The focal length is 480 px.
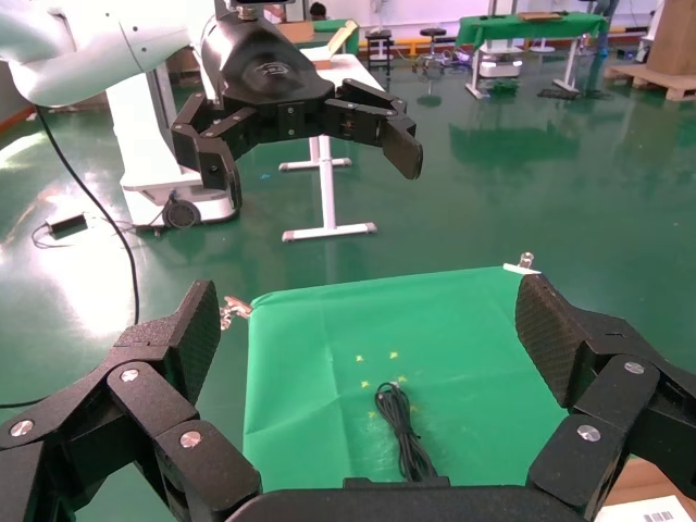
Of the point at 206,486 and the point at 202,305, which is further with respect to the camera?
the point at 202,305

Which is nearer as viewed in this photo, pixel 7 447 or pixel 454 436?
pixel 7 447

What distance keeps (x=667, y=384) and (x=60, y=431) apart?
0.399ft

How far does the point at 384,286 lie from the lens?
1003mm

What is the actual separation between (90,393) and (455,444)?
2.185 feet

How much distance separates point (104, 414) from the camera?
3.74 inches

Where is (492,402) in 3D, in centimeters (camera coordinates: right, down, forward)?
(22.4, 22.2, 74.2)

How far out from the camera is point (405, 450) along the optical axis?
2.181 feet

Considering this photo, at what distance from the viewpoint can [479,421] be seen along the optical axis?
0.713 m

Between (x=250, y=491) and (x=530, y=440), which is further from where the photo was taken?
(x=530, y=440)

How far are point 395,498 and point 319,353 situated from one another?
0.786m

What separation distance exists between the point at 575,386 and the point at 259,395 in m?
0.699

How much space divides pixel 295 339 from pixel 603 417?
0.808m

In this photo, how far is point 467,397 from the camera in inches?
29.65

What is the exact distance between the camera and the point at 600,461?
0.247 ft

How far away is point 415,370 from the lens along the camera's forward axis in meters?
0.803

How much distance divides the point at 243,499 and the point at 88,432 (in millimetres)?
40

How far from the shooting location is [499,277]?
1024 mm

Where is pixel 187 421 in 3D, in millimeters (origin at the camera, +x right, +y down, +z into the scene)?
(-30, 30, 86)

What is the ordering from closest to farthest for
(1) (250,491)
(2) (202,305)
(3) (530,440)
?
1. (1) (250,491)
2. (2) (202,305)
3. (3) (530,440)

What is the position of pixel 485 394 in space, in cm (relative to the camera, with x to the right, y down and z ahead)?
(21.9, 21.3, 75.8)

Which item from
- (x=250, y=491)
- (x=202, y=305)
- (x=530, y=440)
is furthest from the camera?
(x=530, y=440)

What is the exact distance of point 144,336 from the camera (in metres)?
0.114
